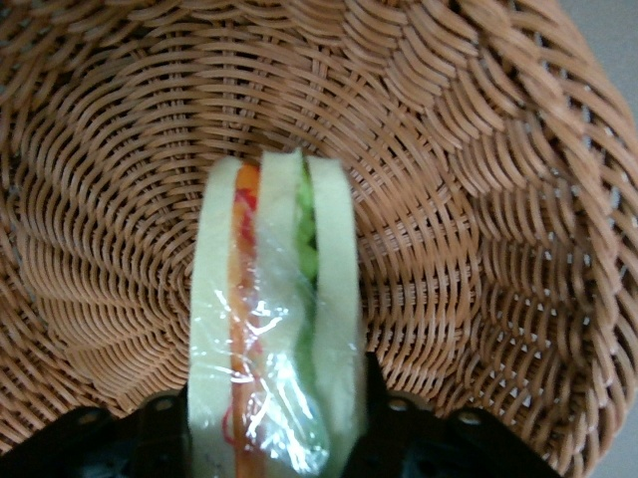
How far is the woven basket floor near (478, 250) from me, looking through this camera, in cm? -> Roughly 15.4 centimetres.
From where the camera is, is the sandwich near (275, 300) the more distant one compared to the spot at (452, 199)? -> No.
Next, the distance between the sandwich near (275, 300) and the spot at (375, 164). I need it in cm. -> It comes to 6.6 centimetres.
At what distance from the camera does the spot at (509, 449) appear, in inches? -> The camera is 3.7 inches from the spot at (509, 449).
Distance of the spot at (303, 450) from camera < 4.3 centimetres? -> No.
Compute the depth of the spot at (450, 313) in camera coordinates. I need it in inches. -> About 6.4 inches.
